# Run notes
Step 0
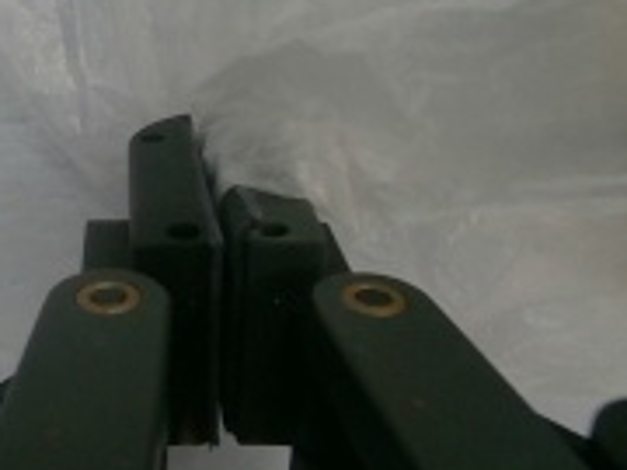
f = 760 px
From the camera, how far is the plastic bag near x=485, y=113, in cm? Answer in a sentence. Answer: I'd say 12.5cm.
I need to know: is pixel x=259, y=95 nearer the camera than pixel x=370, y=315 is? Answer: No
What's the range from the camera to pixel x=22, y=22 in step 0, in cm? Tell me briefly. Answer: Close to 11.7cm.
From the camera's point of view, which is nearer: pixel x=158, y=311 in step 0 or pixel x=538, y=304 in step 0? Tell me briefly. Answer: Pixel x=158, y=311 in step 0, I think.
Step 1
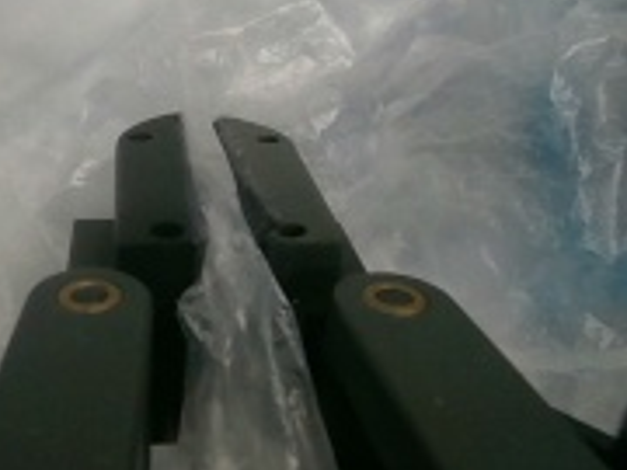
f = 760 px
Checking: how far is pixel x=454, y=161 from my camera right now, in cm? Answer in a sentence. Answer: That's 13.3cm.
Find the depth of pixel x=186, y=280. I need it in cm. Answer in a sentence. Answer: It's about 8.0cm away.
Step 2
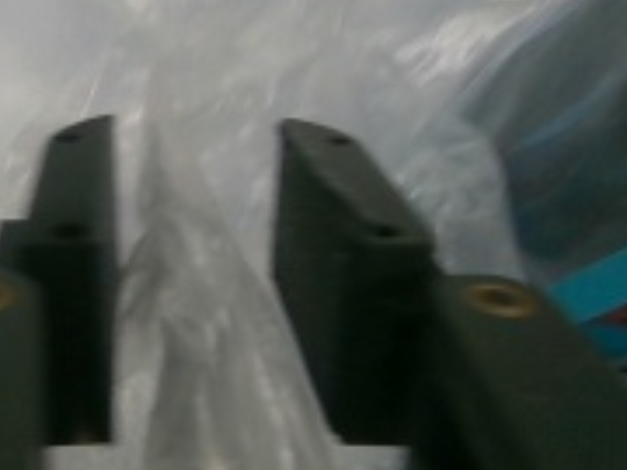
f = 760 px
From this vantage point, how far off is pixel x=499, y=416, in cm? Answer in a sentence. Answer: Pixel x=499, y=416 sits about 6.6cm away.
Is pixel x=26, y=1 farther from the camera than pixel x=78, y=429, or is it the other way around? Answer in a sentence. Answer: I think pixel x=26, y=1.
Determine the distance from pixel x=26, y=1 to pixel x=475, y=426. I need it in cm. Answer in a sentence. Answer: The distance is about 12.6cm.
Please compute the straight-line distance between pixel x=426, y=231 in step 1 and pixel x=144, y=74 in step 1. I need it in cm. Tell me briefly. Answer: Roughly 5.2cm.
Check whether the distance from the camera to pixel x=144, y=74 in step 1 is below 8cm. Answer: No
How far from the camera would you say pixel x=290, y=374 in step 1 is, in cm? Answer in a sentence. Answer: It's 7.8cm away.
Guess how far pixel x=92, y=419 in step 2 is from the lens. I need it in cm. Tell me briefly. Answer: 8.3cm, roughly.
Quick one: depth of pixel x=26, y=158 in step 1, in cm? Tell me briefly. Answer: Roughly 10.9cm from the viewpoint.
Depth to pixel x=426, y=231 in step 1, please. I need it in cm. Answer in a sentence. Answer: It's about 12.7cm away.
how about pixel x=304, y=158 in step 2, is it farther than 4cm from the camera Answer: Yes
